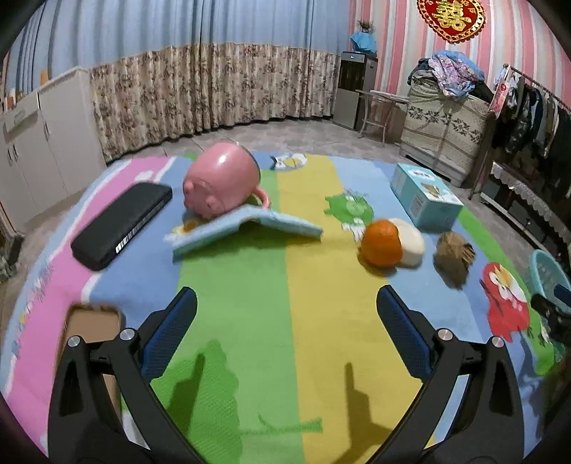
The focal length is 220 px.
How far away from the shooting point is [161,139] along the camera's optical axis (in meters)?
1.777

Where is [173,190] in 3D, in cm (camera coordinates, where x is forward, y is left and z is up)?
(28.5, 16.1, 5.3)

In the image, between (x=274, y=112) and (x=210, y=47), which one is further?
(x=274, y=112)

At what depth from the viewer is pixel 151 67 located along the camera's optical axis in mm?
1275

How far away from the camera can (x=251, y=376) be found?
0.122 meters

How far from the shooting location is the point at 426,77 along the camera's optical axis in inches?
52.23

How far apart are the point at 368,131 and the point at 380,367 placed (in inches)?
106.01

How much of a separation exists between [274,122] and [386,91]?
58.21 inches

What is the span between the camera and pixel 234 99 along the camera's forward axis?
1990 millimetres

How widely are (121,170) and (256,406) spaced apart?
420 mm

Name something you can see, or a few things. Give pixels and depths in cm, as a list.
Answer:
- crumpled brown paper wad (452, 258): 18.0 cm
- striped cartoon-print bedsheet (314, 286): 18.4 cm
- orange peel (381, 243): 18.9 cm

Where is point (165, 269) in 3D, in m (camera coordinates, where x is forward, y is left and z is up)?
(0.180, 0.111, -0.039)

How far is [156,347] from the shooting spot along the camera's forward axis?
0.203ft

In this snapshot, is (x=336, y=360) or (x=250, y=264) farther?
(x=250, y=264)

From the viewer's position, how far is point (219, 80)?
1.764 meters

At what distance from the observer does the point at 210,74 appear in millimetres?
1666

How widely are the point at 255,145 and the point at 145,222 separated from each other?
1.711 metres

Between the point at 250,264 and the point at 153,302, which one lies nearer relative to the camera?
the point at 153,302
